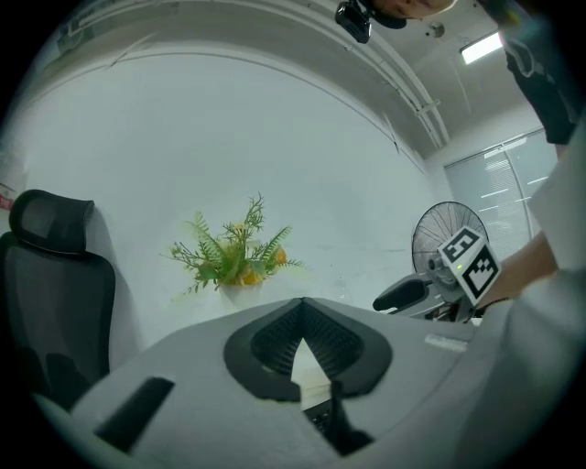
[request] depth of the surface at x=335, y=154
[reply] I'd estimate 0.592 meters.
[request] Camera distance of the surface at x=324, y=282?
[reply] It's roughly 0.453 meters from the lens.
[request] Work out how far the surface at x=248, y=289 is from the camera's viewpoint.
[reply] 0.193 meters, roughly.
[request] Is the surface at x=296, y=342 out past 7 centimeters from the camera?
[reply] Yes
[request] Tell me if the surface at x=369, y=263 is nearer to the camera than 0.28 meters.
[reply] No
